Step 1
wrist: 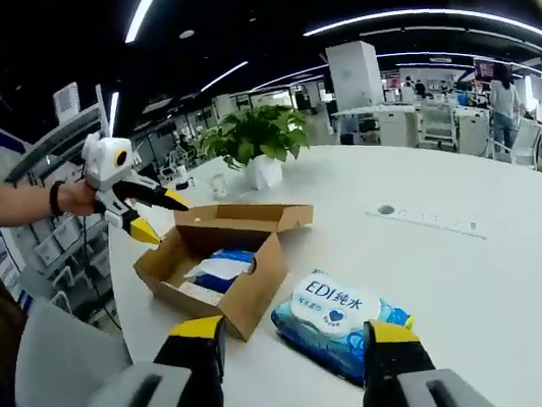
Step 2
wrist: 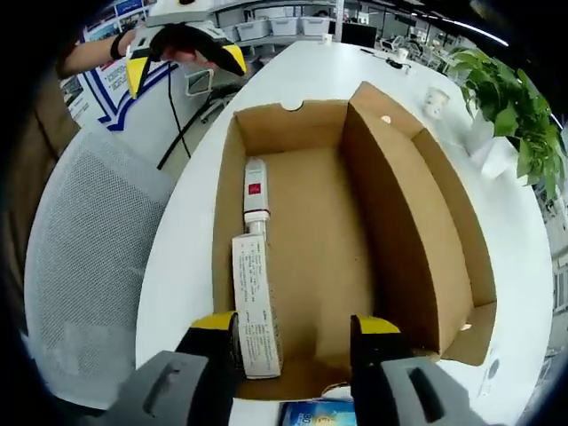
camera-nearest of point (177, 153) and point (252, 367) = Point (252, 367).
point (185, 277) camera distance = 203 mm.
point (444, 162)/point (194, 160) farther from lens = Point (194, 160).
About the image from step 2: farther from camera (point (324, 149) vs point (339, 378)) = Point (324, 149).
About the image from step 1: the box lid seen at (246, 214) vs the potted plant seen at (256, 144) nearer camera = The box lid.
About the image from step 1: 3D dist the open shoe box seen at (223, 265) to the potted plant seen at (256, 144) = 469 mm.
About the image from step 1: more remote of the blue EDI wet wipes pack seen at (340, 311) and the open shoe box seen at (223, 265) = The open shoe box.
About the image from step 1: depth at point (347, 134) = 3906 mm.
